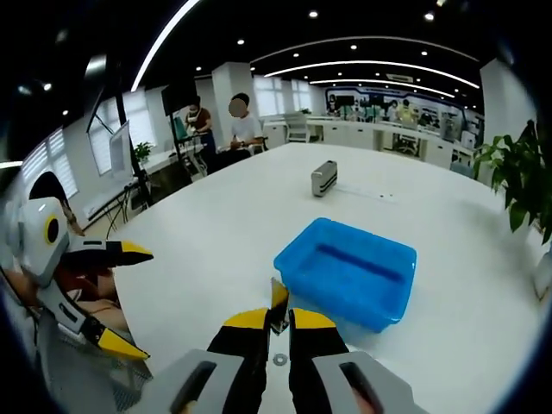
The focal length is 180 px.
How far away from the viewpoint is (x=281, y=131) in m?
2.723

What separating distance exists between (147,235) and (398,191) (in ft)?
2.350

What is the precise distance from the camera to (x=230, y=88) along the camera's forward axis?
2718mm

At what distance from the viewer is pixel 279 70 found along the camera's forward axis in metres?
3.567

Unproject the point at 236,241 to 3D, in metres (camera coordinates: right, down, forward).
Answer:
(-0.081, 0.043, 0.348)

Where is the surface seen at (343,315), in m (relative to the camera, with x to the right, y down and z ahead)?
(0.079, 0.117, 0.188)

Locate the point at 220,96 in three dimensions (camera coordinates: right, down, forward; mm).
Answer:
(-1178, -2493, 2948)

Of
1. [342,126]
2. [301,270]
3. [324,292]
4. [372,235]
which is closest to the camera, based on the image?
[324,292]

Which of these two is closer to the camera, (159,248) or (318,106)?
(159,248)

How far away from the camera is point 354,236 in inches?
10.01

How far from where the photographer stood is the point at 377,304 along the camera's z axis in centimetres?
19.7

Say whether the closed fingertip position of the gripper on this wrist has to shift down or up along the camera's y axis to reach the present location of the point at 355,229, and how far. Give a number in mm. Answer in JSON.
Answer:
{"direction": "up", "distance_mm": 46}

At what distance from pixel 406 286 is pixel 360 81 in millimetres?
6125

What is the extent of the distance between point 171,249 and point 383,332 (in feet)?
1.353

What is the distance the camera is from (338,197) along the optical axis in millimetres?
445

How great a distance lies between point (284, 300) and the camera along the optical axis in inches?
3.28

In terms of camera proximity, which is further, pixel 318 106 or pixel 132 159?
pixel 318 106

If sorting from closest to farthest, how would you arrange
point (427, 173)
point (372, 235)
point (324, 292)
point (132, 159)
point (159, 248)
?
point (324, 292)
point (372, 235)
point (159, 248)
point (427, 173)
point (132, 159)

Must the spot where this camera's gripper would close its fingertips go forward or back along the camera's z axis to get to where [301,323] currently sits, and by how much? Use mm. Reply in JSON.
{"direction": "back", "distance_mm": 45}

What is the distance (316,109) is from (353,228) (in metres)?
6.306

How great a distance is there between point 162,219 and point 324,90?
6515 mm

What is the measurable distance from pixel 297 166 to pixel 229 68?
11.197ft

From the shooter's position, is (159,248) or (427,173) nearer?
(159,248)

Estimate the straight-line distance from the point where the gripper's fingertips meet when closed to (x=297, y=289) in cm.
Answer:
10.5

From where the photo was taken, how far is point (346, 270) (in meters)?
0.254

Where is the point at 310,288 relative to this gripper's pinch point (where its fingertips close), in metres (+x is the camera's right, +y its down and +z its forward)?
(0.034, 0.019, 0.074)

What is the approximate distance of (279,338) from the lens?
18.3 centimetres
